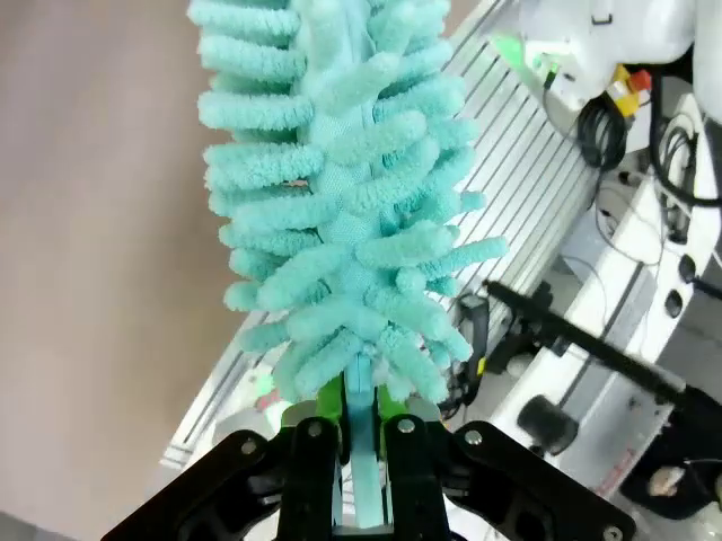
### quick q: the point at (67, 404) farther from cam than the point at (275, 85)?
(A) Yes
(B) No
A

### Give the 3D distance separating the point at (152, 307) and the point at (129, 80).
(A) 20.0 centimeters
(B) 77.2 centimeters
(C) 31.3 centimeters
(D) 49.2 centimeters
A

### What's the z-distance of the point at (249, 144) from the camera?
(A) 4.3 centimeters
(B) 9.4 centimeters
B

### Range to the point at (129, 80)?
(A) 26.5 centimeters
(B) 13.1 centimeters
A

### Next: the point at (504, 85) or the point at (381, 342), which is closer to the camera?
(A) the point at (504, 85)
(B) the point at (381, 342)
B

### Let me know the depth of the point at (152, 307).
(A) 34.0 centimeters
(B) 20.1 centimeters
A

